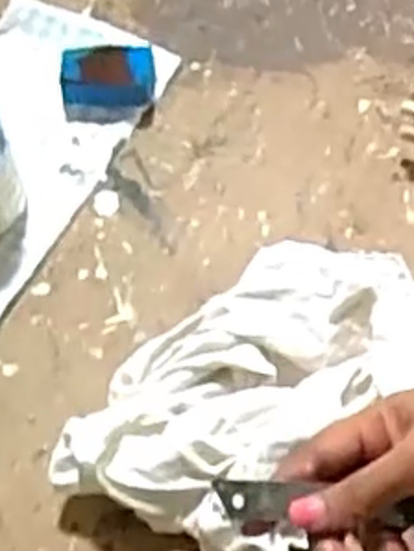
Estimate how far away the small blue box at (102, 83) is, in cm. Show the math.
Edge pixels: (59, 81), (156, 81)
Actual span ≈ 6.1 cm
Apparent span = 156 - 59 = 97 px
Focal length ≈ 1080 px
Depth = focal length × actual span / apparent span = 1080 × 6.1 / 97 = 67.9 cm
